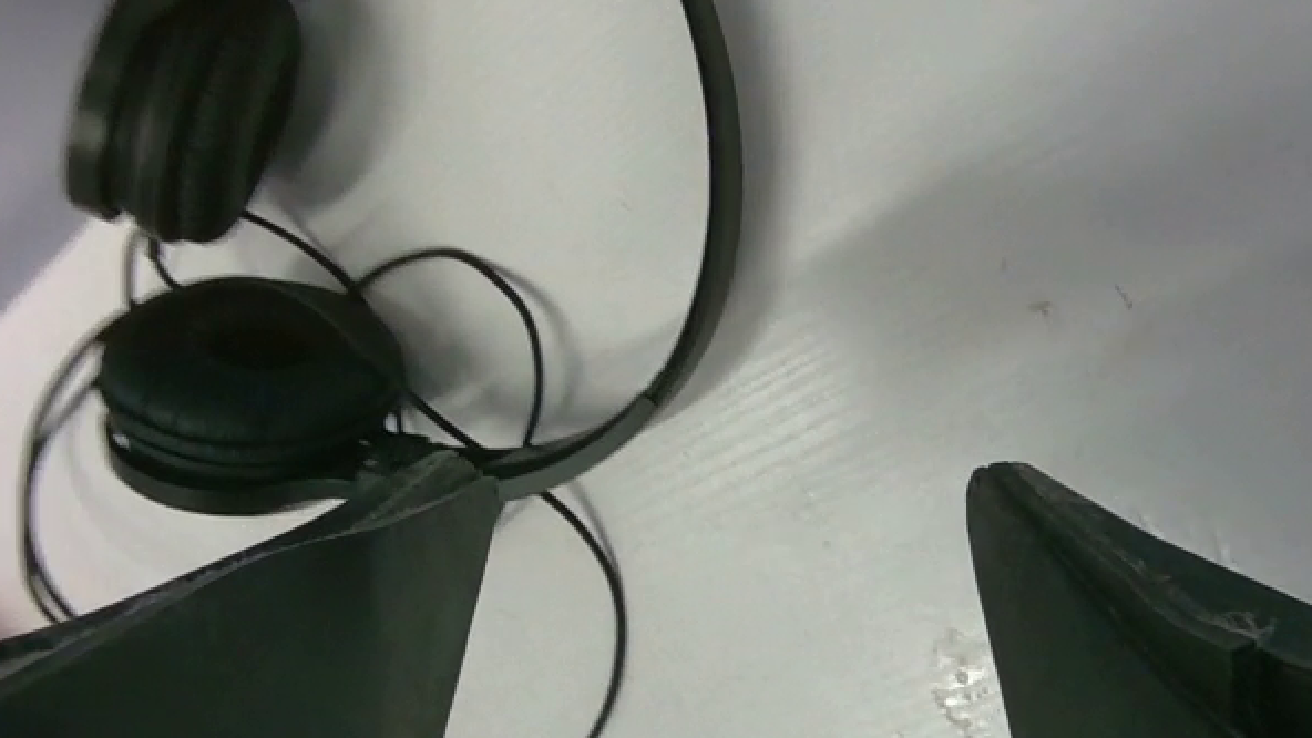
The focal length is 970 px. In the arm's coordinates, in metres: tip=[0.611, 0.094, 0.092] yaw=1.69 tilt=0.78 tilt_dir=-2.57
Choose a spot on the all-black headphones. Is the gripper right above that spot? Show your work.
All-black headphones: pixel (251, 366)
Where the gripper would land: (861, 376)
Offset right in the picture: about -0.134 m
Offset up in the picture: about 0.001 m
Picture right, in the arm's axes = (cos(yaw), sin(yaw)) = (cos(1.69), sin(1.69)) = (-0.119, 0.993)
Picture up, in the arm's axes = (-sin(yaw), cos(yaw)) = (-0.993, -0.119)
Move = offset right * picture right + offset up * picture up = -0.134 * (-0.119, 0.993) + 0.001 * (-0.993, -0.119) = (0.015, -0.133) m
Target = tip + move = (0.611, 0.094) + (0.015, -0.133) = (0.626, -0.039) m
Distance to move = sqrt(0.015^2 + (-0.133)^2) = 0.134 m
Lined up (within 0.02 m)? 0.134 >= 0.02, so no
